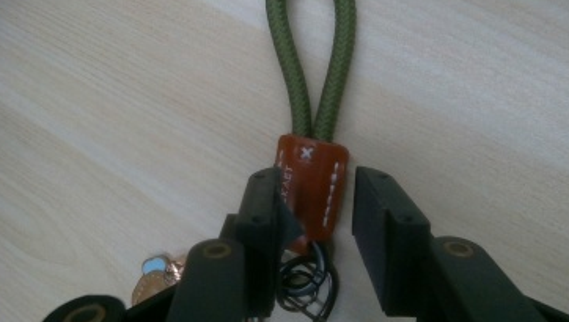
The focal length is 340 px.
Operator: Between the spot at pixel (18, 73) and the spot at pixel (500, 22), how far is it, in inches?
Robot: Around 7.6 in.
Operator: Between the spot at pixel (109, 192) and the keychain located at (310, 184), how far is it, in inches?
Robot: Around 3.6 in.
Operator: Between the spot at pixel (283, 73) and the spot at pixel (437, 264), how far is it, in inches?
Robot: Around 3.1 in.
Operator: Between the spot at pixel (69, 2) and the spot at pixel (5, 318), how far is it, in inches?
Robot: Around 6.1 in.
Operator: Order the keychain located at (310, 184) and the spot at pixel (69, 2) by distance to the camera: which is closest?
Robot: The keychain located at (310, 184).
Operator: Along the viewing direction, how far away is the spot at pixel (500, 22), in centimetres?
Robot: Around 10.3 cm.
